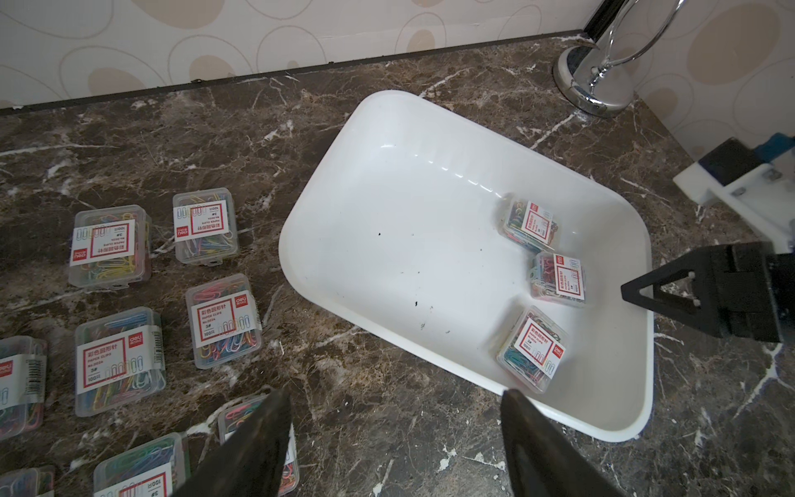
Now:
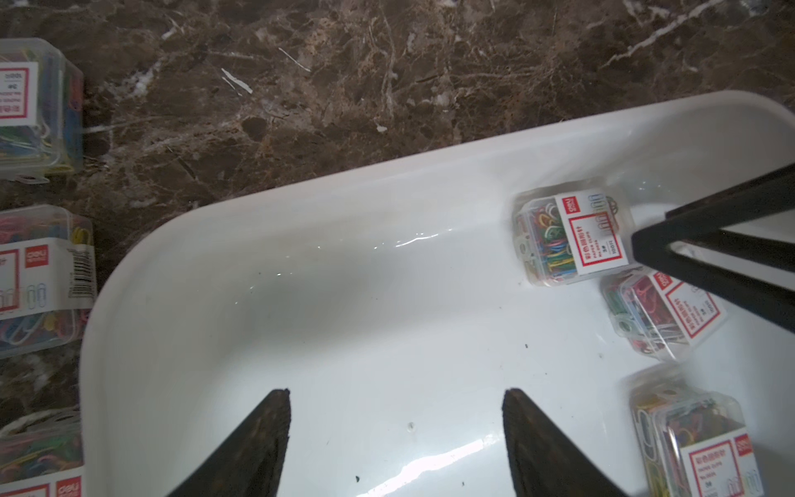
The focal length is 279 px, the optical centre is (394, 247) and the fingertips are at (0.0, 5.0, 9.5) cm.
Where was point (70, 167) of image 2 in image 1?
[236, 253]
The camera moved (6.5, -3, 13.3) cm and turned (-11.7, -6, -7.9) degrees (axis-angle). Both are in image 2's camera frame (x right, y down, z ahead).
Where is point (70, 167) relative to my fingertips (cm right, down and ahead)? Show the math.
Match in image 1: (236, 253)
Lens distortion: small
Without the rotation = (236, 253) rotated by (11.7, 6, 7.9) degrees = (274, 177)
Shift in x = 274 - 70 = 204 px
Pixels from centre = 274 - 394 = -120 px
Depth = (focal length * move right - pixels from centre * move ahead) / shift = (279 * 6.5 - (-120) * 13.3) / 204 = (1813.5 - (-1596)) / 204 = 3409.5 / 204 = 16.7 cm
Right of the camera ~ -19.5 cm
Down from the camera ~ -4.5 cm
Offset = (right, down, depth) - fingertips = (-19.5, -4.5, 16.7) - (0.0, 5.0, 9.5) = (-19.5, -9.5, 7.2) cm
Between the fingers? no
